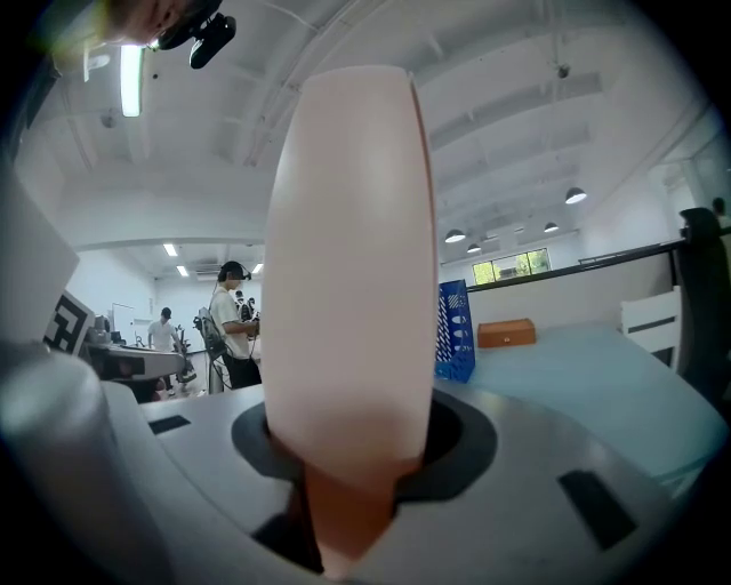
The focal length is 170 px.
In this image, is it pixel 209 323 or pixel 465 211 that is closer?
pixel 209 323

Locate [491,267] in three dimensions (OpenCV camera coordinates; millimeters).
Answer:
(4187, -682, 5022)

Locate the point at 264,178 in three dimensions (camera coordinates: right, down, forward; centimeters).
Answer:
(-175.8, -188.3, 241.5)

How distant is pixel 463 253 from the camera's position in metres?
5.64

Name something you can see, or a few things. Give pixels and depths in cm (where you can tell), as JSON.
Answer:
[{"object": "folder", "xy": [347, 264]}, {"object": "box", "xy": [505, 334], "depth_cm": 57.6}, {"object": "file holder", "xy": [455, 331], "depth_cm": 55.7}]

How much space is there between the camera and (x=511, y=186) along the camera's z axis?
10.517 ft

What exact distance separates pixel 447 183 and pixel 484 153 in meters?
1.13

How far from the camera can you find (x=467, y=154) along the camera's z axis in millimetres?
2708

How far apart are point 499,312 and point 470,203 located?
472.6cm

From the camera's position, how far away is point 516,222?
13.586 ft

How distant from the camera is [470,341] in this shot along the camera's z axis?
1.691 ft

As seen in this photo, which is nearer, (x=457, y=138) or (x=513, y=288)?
(x=513, y=288)

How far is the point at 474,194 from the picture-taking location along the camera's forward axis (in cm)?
375.1

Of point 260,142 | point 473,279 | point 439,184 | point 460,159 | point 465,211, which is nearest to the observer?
point 260,142

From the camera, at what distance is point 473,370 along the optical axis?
0.49 meters

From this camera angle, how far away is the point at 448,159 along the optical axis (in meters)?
2.90

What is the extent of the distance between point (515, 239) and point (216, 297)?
22.278ft

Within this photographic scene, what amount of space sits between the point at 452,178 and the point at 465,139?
1058 mm
